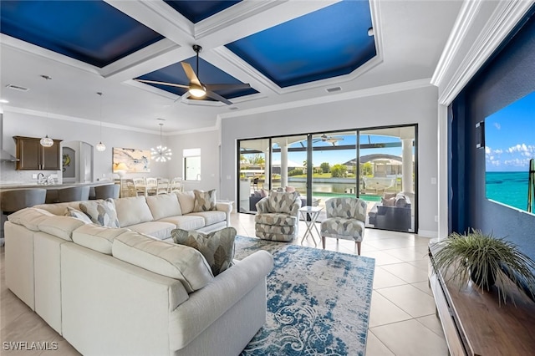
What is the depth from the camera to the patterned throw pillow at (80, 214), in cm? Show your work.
Edge pixels: (65, 212), (92, 221)
Physical span parallel to the image plane: about 30.2 cm
Span in the image = sqrt((92 - 65)^2 + (221 - 212)^2) = 28 px
Focal length: about 240 px
Distance from the camera = focal length * physical span / span in the image = 240 * 30.2 / 28 = 258.9 cm
